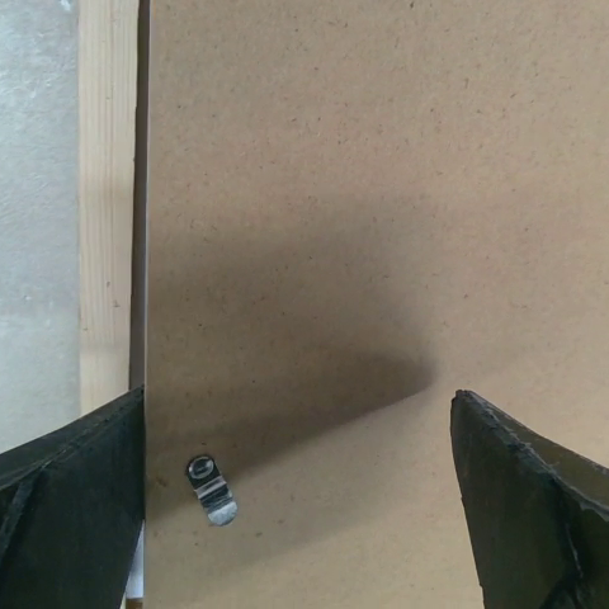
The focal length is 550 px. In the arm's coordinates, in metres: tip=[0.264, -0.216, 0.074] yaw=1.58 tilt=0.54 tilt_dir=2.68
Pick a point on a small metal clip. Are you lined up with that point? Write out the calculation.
Small metal clip: pixel (203, 475)
Where the gripper would land: (296, 375)
Gap right in the image ≈ -0.028 m
Gap up in the image ≈ -0.027 m
Image right, in the arm's axes = (cos(yaw), sin(yaw)) = (cos(1.58), sin(1.58)) = (-0.009, 1.000)
Image up, in the arm's axes = (-sin(yaw), cos(yaw)) = (-1.000, -0.009)
Move = gap right * image right + gap up * image up = -0.028 * (-0.009, 1.000) + (-0.027) * (-1.000, -0.009) = (0.027, -0.028) m
New position = tip + move = (0.264, -0.216) + (0.027, -0.028) = (0.291, -0.244) m
Distance to move = sqrt(0.027^2 + (-0.028)^2) = 0.039 m
Lined up (within 0.02 m)? 0.039 >= 0.02, so no
